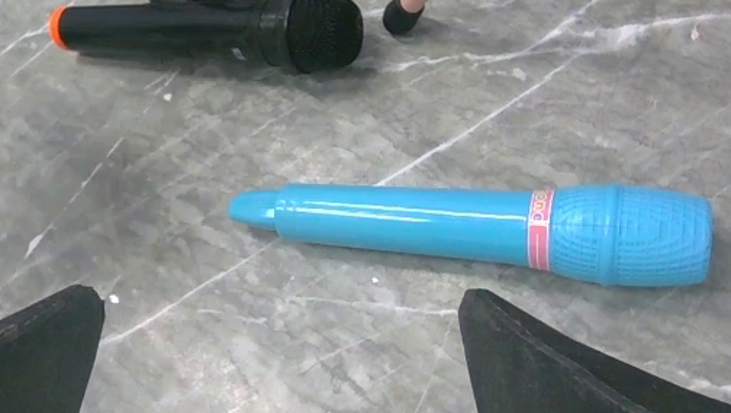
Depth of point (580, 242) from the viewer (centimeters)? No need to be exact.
28 cm
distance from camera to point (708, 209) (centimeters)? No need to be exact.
27 cm
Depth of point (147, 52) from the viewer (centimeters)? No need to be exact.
43 cm
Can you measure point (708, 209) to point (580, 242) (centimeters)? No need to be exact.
5 cm
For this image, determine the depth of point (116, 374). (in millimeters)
367 mm
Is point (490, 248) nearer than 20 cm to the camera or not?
No
